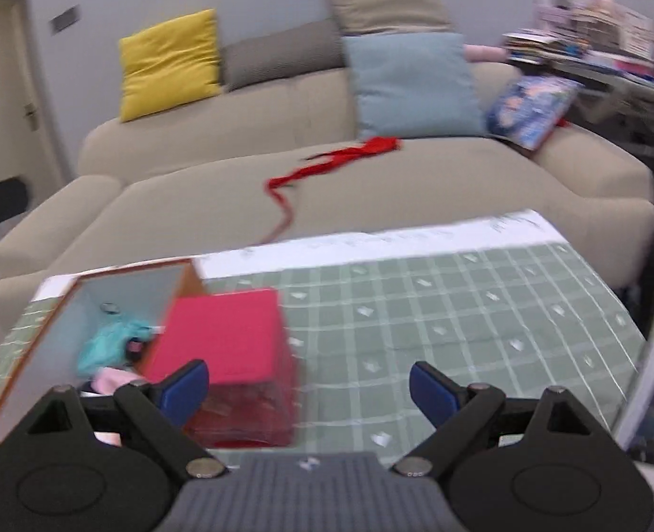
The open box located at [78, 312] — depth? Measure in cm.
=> Approx. 43.4 cm
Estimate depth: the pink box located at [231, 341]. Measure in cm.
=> Approx. 30.3 cm
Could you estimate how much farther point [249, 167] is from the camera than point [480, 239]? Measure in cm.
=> Approx. 48.2 cm
